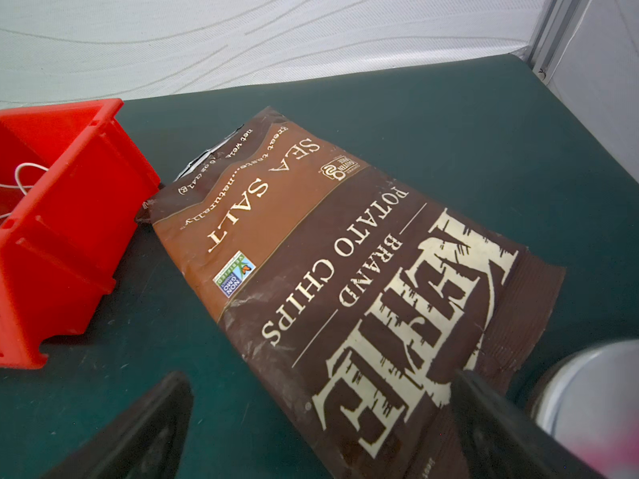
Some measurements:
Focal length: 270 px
> What distance is the spot at 276,216 from the camera at? (Unit: millimetres) Answer in a sentence.
The estimated depth of the spot at 276,216 from the camera is 202mm.
> Which is farther away in this picture, the spot at 225,105 or the spot at 263,343? Answer in a sentence.
Measured from the camera, the farther of the spot at 225,105 and the spot at 263,343 is the spot at 225,105.
> Out of the spot at 277,264 and the spot at 189,133, which is closer in? Answer in a sentence.
Checking the spot at 277,264 against the spot at 189,133, the one with less depth is the spot at 277,264.
